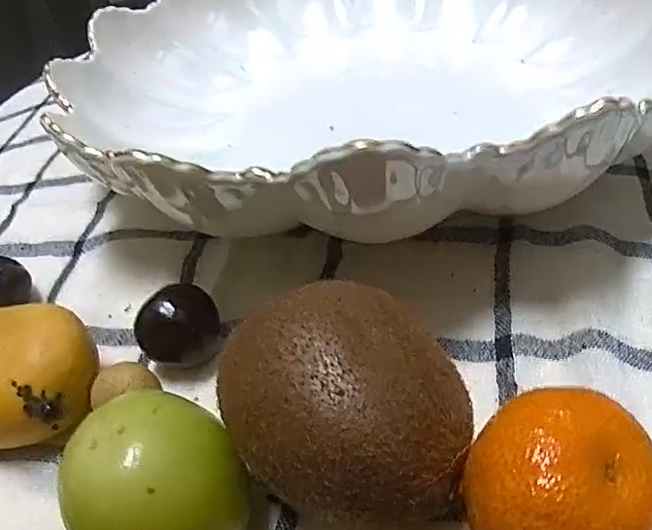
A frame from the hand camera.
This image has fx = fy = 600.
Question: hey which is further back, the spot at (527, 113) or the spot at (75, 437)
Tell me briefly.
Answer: That's the spot at (527, 113).

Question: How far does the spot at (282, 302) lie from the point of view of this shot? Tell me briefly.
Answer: Estimated at 14.2 cm.

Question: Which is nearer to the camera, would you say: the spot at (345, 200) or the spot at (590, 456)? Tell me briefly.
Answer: Should be the spot at (590, 456).

